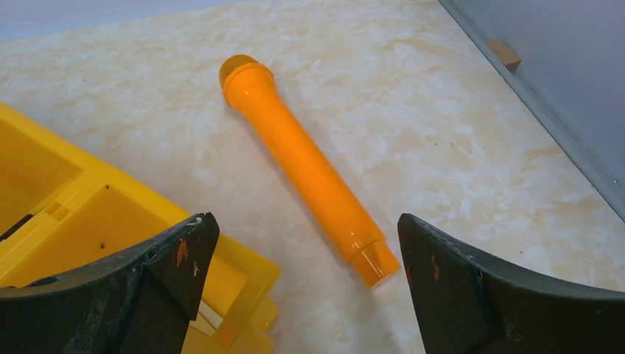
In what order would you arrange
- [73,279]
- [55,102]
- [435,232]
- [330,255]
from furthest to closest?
[55,102] → [330,255] → [435,232] → [73,279]

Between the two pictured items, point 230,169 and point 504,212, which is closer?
point 504,212

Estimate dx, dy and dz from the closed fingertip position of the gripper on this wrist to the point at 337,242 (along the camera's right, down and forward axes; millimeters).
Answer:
(20, 20, 58)

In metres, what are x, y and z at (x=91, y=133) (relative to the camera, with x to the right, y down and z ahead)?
(-0.217, -0.044, 0.309)

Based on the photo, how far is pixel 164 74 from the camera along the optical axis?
0.354 metres

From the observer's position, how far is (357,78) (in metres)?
0.329

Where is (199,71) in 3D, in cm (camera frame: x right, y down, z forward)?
(-12.6, -12.0, 35.3)

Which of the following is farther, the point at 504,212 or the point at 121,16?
the point at 121,16

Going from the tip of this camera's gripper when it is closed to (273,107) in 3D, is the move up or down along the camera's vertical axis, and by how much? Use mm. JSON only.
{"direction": "up", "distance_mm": 78}

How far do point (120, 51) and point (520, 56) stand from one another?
1.545 feet

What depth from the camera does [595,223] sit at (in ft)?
0.733

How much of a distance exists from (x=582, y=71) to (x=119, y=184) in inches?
15.05

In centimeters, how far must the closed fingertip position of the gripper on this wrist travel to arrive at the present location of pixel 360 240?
6.2

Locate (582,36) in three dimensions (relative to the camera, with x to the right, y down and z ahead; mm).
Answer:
(241, -127, 282)

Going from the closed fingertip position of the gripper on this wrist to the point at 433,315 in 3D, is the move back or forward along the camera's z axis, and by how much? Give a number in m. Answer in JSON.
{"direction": "back", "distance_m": 0.039}

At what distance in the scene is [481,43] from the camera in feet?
1.168

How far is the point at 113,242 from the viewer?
0.605 feet

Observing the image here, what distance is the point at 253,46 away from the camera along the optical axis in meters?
0.373

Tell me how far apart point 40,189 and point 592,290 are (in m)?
0.331

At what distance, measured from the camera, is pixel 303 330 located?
0.197m

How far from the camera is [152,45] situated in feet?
1.276

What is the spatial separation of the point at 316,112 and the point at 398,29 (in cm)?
16.8

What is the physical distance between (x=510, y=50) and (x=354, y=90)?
20.8cm

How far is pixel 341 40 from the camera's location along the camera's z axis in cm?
37.0

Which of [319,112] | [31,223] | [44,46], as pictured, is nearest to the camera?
[31,223]

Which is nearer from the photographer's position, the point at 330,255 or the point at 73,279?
the point at 73,279

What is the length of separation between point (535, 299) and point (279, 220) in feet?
0.633
